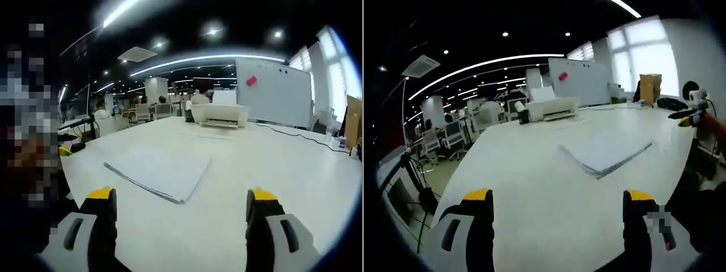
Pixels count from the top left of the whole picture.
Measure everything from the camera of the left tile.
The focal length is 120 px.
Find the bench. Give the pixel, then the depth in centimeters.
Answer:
[271, 164], 28.3 centimeters

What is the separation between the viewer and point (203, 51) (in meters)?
3.015

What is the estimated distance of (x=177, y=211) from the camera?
0.180m

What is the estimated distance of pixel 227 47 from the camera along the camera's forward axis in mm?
2648

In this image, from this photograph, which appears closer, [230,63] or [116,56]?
[116,56]

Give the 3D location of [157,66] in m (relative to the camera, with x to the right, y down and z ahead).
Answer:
(-0.935, -2.796, 3.984)

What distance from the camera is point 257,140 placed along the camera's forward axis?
0.484m

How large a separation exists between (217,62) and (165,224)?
521.5 centimetres

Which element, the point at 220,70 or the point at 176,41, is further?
the point at 220,70

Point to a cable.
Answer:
(300, 136)

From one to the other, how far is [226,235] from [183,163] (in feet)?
0.796

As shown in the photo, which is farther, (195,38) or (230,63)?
(230,63)

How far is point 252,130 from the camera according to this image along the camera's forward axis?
26.65 inches

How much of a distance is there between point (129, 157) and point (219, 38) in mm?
3515

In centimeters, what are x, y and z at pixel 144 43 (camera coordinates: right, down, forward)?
(-94.8, -245.7, 227.5)

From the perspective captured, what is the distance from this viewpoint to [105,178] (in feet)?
0.850

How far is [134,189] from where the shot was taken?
0.234 m

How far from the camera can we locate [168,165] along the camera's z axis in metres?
0.335

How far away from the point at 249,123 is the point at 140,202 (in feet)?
3.152
